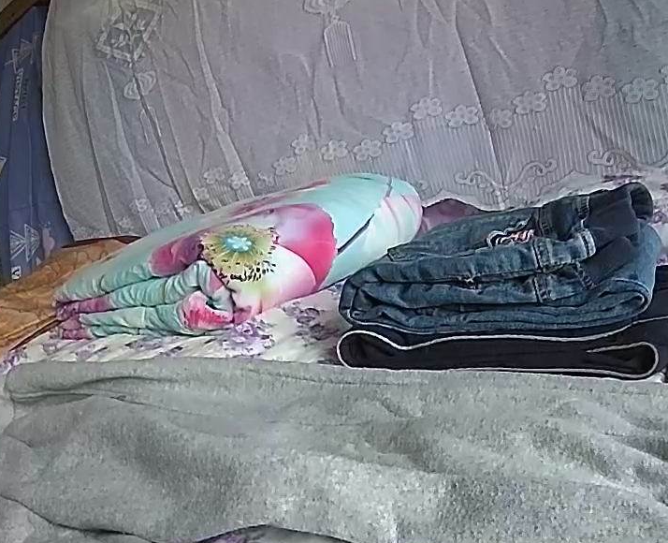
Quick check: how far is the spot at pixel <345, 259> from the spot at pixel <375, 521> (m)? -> 0.539
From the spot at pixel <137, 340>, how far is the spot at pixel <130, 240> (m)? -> 0.511
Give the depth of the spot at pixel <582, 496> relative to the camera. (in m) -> 0.201
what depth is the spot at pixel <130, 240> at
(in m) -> 1.147
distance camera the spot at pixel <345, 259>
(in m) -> 0.752
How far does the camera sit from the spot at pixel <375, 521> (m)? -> 0.227
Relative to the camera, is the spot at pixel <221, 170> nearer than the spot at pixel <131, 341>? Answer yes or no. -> No.
